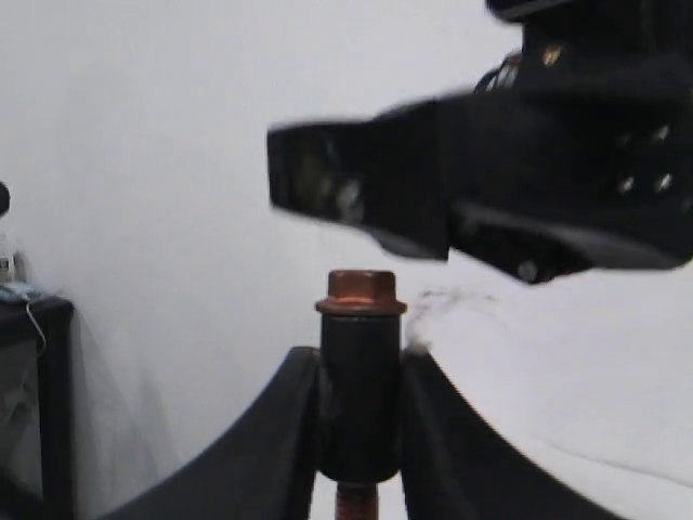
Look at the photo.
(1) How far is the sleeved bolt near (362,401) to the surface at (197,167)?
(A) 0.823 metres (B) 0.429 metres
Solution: A
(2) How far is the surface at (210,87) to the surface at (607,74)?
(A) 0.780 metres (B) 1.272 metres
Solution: A
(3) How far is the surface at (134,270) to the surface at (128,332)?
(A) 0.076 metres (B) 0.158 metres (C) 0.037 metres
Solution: B
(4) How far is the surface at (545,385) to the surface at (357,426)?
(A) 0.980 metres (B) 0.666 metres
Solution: B
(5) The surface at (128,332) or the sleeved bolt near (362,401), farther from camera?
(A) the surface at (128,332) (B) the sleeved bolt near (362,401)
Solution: A
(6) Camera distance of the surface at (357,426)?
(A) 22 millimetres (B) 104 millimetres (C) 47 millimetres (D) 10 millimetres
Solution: B
